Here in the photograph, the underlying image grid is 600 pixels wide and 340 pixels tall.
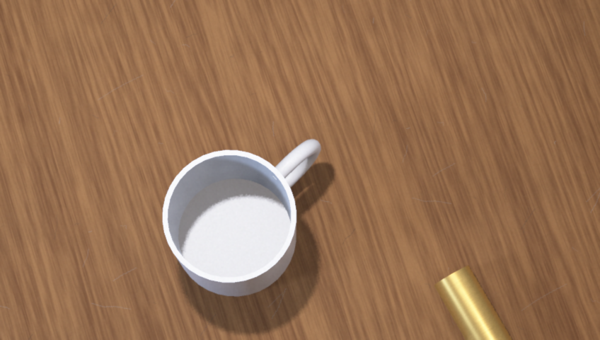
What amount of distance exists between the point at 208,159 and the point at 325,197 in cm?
11.3

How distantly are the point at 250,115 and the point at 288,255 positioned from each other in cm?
11.7

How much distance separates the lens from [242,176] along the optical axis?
959 millimetres

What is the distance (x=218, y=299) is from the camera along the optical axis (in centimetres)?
96.0

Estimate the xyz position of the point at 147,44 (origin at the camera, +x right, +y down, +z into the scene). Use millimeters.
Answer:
(-107, -87, 993)

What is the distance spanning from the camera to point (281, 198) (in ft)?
3.130

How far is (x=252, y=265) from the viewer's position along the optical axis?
96.0cm

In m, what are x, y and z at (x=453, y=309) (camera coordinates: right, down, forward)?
(0.101, 0.092, 0.939)

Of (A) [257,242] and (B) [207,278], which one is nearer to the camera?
(B) [207,278]

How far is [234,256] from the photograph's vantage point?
961mm

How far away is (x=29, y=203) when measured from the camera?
97.2 cm

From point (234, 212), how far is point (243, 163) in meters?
0.064

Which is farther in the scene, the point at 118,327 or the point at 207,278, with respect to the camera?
the point at 118,327

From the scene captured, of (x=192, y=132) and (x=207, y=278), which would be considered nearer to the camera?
(x=207, y=278)

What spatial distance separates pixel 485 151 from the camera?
3.213ft

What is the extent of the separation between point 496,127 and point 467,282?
0.116 m

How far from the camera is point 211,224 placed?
3.167 ft
